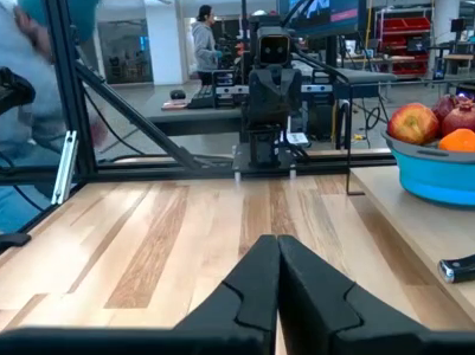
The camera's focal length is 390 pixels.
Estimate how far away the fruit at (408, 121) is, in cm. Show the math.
Real span ≈ 5.9 cm
Edge pixels: (394, 114), (435, 134)
Apparent span = √((435 − 394)² + (134 − 114)²) = 46 px
Distance = focal length × real span / apparent span = 390 × 5.9 / 46 = 50.0 cm
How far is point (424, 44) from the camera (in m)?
3.892
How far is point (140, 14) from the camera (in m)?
3.882
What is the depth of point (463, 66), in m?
3.704
